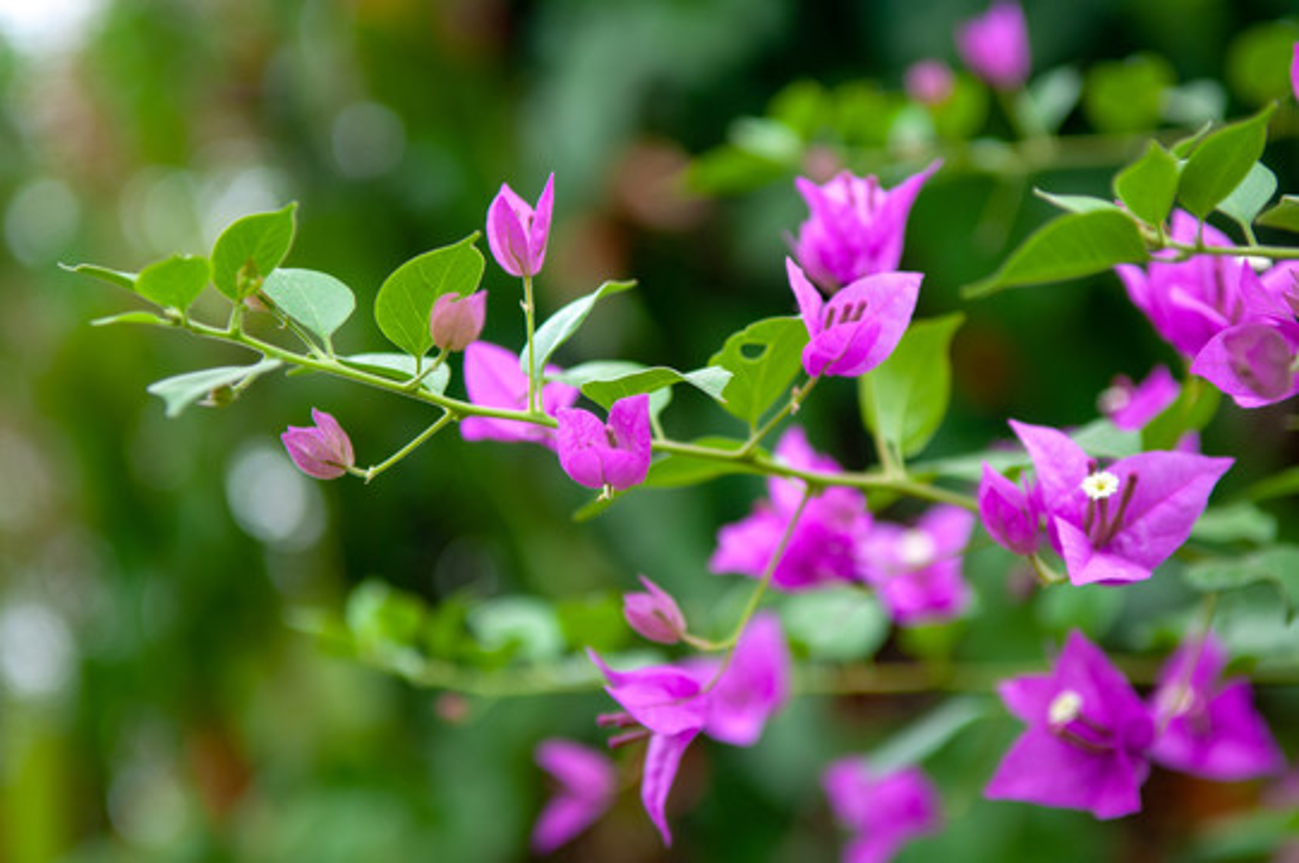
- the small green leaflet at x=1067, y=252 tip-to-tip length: 1.6 inches
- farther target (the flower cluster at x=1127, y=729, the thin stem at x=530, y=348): the flower cluster
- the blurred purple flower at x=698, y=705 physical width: 1.9 inches
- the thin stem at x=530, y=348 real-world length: 1.2 inches
